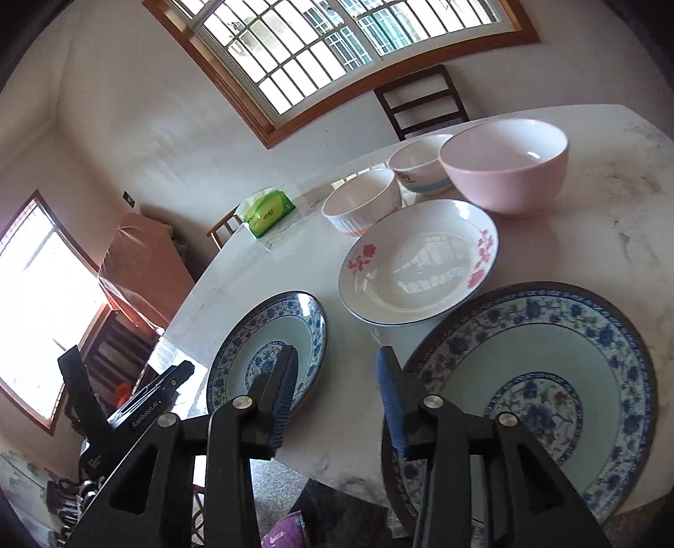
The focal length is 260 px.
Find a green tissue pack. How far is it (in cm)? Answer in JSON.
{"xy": [270, 209], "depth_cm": 62.2}
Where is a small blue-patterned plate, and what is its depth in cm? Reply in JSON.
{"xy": [270, 350], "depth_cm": 29.7}
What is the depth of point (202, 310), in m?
0.56
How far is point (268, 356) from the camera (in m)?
0.29
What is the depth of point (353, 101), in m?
0.96
